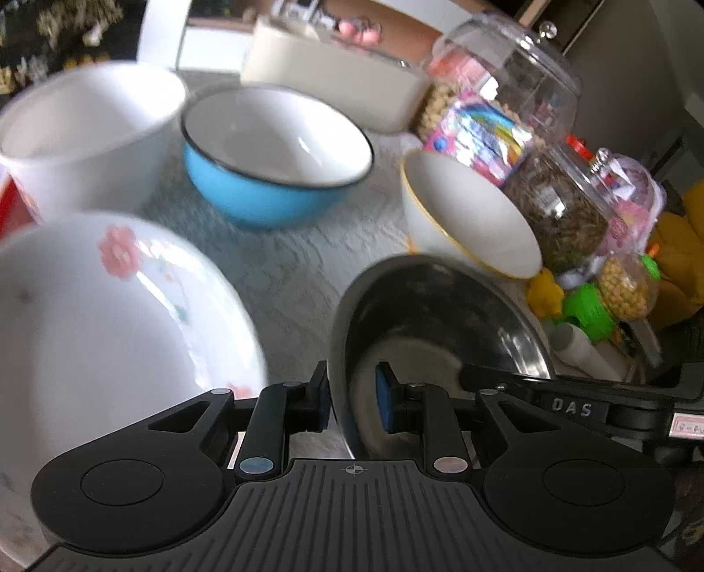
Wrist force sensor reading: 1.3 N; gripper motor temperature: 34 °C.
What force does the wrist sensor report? The wrist force sensor reports a force of 1.3 N.
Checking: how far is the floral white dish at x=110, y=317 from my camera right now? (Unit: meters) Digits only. 0.146
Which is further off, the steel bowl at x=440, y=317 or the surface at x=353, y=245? surface at x=353, y=245
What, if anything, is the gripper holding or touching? The gripper does not appear to be holding anything, although its fingers are close to a metal bowl.
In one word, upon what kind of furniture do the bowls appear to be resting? Table
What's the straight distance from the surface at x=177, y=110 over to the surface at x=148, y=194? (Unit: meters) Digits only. 0.069
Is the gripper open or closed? It is open.
